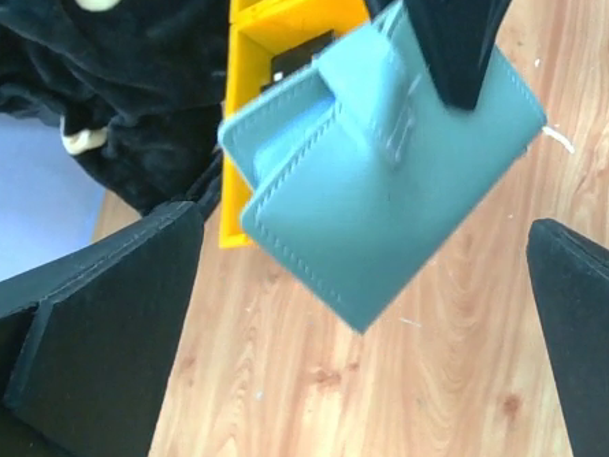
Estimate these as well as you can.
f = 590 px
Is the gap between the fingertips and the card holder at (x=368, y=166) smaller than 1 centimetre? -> no
